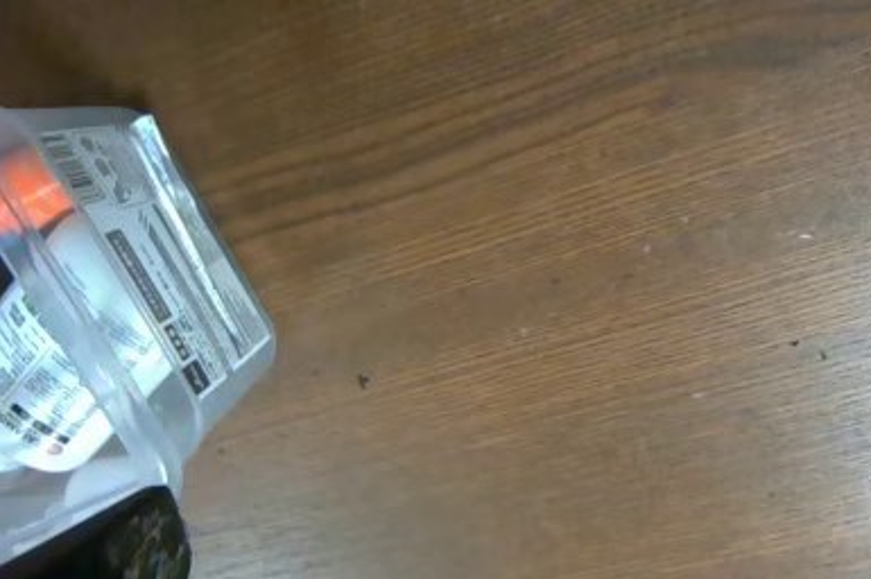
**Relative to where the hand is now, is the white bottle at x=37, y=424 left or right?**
left

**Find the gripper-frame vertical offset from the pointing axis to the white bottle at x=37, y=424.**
Down: 0.098 m

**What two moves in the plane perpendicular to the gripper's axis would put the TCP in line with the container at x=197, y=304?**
Left: 0.114 m and down: 0.044 m

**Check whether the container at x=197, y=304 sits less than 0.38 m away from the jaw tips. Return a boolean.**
True

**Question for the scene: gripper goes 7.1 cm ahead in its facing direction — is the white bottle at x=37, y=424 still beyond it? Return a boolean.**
True

